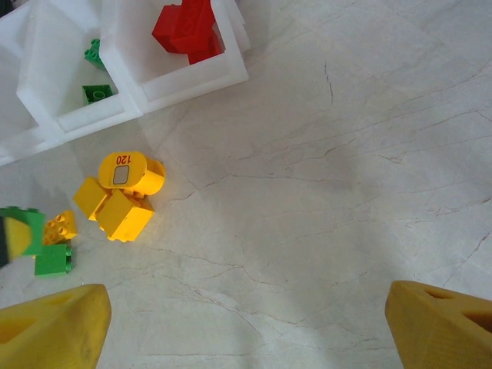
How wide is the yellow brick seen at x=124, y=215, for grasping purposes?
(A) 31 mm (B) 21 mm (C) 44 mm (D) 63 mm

(C) 44 mm

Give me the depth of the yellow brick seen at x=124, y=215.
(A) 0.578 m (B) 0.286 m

(B) 0.286 m

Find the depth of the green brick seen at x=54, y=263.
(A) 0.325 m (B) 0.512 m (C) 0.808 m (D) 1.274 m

(A) 0.325 m

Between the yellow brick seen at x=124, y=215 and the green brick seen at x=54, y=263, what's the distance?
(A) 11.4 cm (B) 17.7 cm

(A) 11.4 cm

